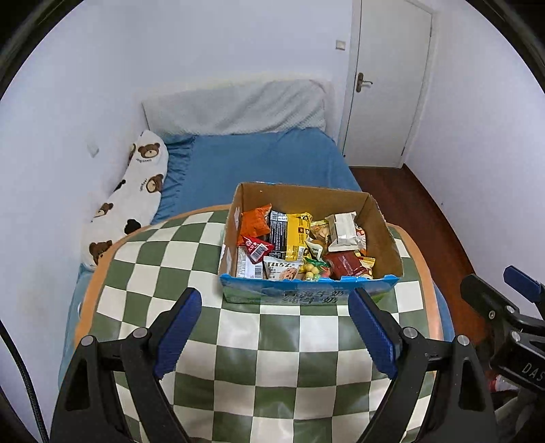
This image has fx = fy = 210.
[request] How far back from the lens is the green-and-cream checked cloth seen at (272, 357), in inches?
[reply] ~13.5 in
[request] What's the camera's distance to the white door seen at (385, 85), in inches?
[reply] ~52.7 in
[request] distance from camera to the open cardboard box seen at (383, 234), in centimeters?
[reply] ~43.3 cm
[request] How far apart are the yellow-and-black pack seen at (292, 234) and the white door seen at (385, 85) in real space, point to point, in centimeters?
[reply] ~183.9 cm
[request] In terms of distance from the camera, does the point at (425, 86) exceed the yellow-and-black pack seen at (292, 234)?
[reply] yes
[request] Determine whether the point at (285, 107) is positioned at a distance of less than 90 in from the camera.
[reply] yes
